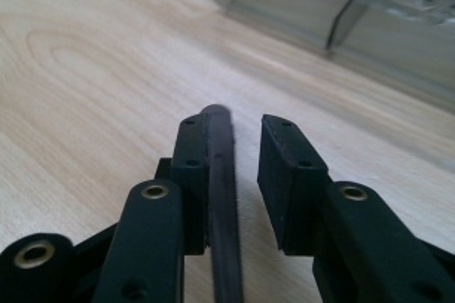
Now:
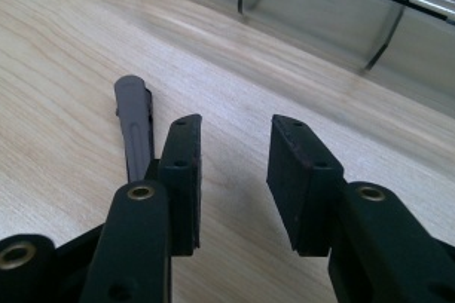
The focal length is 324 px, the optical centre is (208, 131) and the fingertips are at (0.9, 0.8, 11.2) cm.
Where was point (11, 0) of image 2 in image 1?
[94, 32]
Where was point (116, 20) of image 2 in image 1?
[195, 52]
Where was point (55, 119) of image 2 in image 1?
[131, 146]
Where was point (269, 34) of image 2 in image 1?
[356, 72]
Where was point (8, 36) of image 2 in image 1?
[89, 64]
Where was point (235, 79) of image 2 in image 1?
[322, 116]
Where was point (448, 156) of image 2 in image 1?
out of view
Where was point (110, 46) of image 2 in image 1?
[189, 78]
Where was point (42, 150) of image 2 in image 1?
[116, 177]
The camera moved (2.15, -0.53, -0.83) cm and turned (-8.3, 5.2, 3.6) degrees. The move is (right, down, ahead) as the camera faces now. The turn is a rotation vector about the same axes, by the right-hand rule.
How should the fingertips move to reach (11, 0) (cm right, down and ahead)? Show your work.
Same point in image 1: (94, 32)
Lens distortion: small
With the camera's turn undone = (94, 32) rotated by (8.3, -5.2, -3.6) degrees = (44, -18)
Shift in x = 44 - 11 = 33 px
Pixels from centre = 44 - 208 = -164 px
Depth = (focal length · move right - pixels from centre · move ahead) / shift = (324 · 2.15 - (-164) · (-0.83)) / 33 = (696.6 - 136.12) / 33 = 560.48 / 33 = 17.0 cm
Right of the camera ≈ -10.5 cm
Down from the camera ≈ -7.0 cm
From the fingertips = (right, down, depth) - fingertips = (-10.5, -7.0, 17.0) - (0.9, 0.8, 11.2) = (-11.4, -7.8, 5.8) cm
Would closing now pinch that exact spot? no
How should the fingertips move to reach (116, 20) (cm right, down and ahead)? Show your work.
Same point in image 1: (195, 52)
Lens distortion: small
With the camera's turn undone = (195, 52) rotated by (8.3, -5.2, -3.6) degrees = (157, 1)
Shift in x = 157 - 116 = 41 px
Pixels from centre = 157 - 208 = -51 px
Depth = (focal length · move right - pixels from centre · move ahead) / shift = (324 · 2.15 - (-51) · (-0.83)) / 41 = (696.6 - 42.33) / 41 = 654.27 / 41 = 16.0 cm
Right of the camera = (x - centre x) · depth / focal length = (116 - 208) · 16.0 / 324 = -4.5 cm
Down from the camera = (y - centre y) · depth / focal length = (20 - 131) · 16.0 / 324 = -5.5 cm
From the fingertips = (right, down, depth) - fingertips = (-4.5, -5.5, 16.0) - (0.9, 0.8, 11.2) = (-5.4, -6.3, 4.8) cm
Would closing now pinch that exact spot? no
